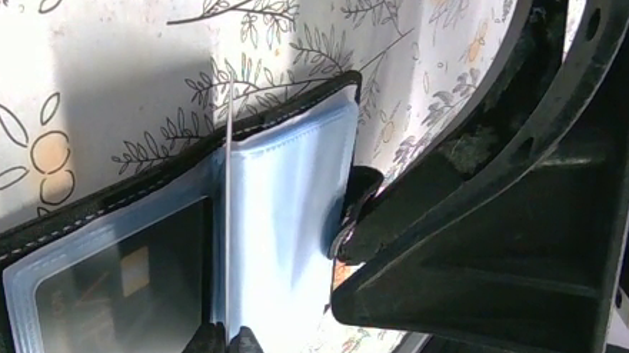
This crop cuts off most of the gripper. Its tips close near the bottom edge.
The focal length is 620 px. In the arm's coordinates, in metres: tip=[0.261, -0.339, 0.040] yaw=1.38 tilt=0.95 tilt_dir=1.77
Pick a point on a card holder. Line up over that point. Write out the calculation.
Card holder: at (290, 150)
Spot straight below the gripper: (161, 306)
Gap right in the picture ≈ 0.055 m
Gap up in the picture ≈ 0.026 m
Picture right, in the arm's axes = (cos(yaw), sin(yaw)) = (cos(1.38), sin(1.38)) = (0.190, 0.982)
Picture up, in the arm's axes = (-sin(yaw), cos(yaw)) = (-0.982, 0.190)
Move = gap right * picture right + gap up * picture up = 0.055 * (0.190, 0.982) + 0.026 * (-0.982, 0.190) = (-0.015, 0.059) m
Target = tip + move = (0.261, -0.339) + (-0.015, 0.059) = (0.246, -0.280) m
Distance to move = sqrt((-0.015)^2 + 0.059^2) = 0.061 m
Lined up already (within 0.02 m)? 0.061 >= 0.02, so no
